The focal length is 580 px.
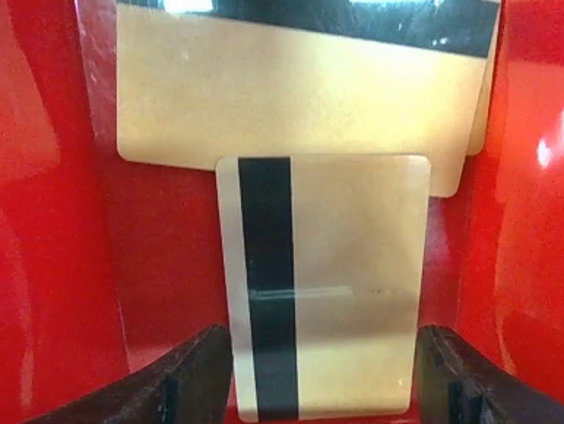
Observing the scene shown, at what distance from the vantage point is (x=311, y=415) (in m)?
0.167

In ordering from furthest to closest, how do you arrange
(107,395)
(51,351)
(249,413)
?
(249,413) > (51,351) > (107,395)

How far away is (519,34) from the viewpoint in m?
0.127

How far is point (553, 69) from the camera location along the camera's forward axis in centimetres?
11.4

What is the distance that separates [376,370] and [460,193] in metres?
0.056

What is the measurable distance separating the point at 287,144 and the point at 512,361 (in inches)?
2.98

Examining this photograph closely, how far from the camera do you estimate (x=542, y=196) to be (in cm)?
11.8

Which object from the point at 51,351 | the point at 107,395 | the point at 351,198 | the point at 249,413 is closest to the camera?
the point at 107,395

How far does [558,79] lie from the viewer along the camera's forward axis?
112 mm

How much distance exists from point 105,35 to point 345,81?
2.17 inches

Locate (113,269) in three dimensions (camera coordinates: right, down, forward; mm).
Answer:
(-44, 16, 157)

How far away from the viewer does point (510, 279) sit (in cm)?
13.0

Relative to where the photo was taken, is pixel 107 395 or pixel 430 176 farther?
pixel 430 176

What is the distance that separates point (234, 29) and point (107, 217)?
57 mm

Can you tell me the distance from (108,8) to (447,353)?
10.7 cm

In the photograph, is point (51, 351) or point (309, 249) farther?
point (309, 249)

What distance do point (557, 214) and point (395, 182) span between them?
0.043m

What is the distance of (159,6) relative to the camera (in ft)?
0.436

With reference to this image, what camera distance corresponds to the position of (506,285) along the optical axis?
0.133 meters

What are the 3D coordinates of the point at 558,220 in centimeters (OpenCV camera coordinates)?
(5.7, 0.1, 11.3)

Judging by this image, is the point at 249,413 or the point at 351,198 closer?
the point at 351,198

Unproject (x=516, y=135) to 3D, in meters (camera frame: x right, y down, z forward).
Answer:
(0.053, -0.018, 0.128)

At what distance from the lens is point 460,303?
0.527 ft
